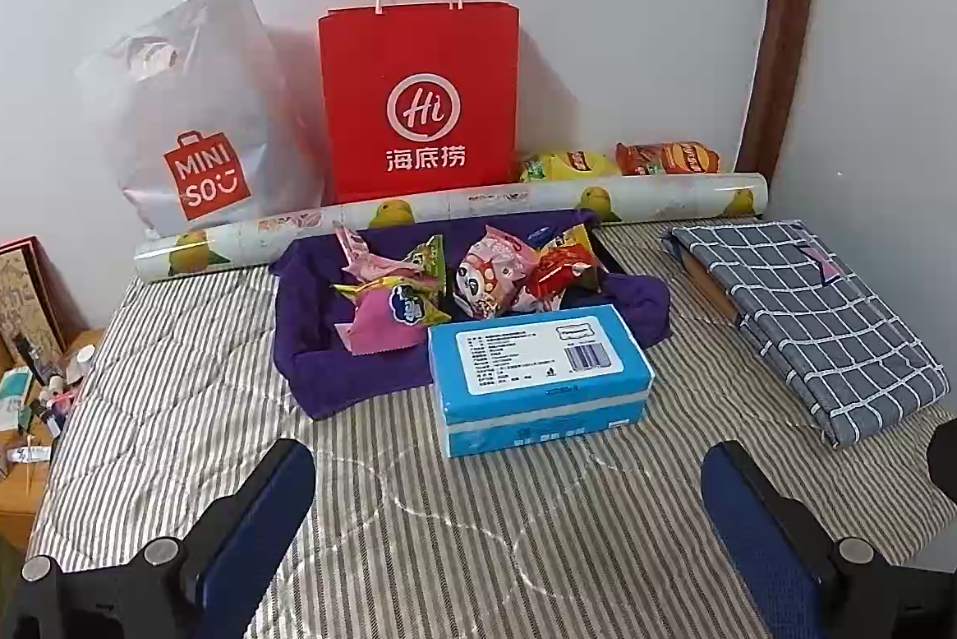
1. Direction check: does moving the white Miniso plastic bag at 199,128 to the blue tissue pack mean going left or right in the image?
right
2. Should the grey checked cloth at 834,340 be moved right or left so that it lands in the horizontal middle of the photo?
left
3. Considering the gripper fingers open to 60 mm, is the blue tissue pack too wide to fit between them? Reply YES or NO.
YES.
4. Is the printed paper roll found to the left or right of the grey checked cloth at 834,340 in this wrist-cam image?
left
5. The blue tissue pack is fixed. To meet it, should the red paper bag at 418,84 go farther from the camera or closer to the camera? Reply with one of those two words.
closer
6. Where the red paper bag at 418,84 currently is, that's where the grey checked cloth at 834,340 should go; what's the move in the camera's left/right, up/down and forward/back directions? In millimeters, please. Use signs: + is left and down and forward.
(+442, -286, +78)
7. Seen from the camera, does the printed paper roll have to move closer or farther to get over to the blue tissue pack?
closer
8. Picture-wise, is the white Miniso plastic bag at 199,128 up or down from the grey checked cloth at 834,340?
up
